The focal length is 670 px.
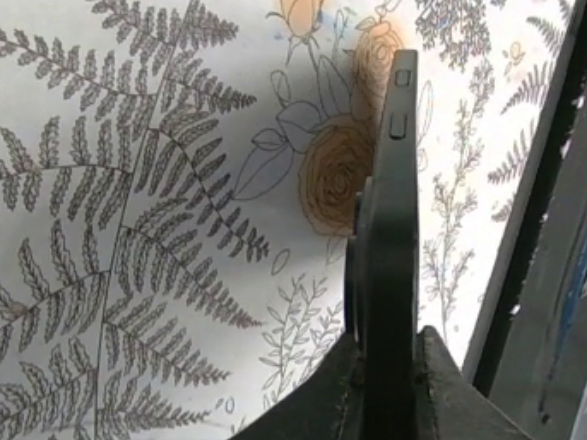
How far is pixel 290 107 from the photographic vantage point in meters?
0.20

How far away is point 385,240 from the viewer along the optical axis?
97mm

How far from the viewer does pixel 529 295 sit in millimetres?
329

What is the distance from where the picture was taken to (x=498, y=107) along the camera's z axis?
280mm

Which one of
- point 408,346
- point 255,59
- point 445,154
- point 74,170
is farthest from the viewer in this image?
point 445,154

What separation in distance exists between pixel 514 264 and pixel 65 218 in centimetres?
22.2

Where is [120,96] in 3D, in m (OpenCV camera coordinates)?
(-0.040, -0.029, 0.167)

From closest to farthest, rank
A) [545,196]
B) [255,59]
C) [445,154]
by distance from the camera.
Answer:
[255,59], [445,154], [545,196]

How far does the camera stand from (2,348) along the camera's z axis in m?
0.16

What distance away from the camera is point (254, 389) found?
0.21 m

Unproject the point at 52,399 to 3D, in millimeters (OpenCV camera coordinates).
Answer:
(-57, 43, 167)

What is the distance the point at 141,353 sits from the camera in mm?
182

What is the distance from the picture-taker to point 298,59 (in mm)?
202

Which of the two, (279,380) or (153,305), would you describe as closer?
(153,305)

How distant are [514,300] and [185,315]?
19.2cm

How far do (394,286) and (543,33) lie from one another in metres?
0.24

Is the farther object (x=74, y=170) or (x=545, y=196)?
(x=545, y=196)

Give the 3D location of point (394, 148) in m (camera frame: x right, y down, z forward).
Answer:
(0.019, -0.014, 0.125)

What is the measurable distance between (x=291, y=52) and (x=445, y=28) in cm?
7.8

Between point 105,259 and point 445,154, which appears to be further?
point 445,154

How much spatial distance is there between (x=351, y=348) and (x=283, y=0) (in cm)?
11.2

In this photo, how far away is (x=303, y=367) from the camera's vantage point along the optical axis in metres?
0.22

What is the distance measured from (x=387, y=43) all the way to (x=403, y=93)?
0.08 metres
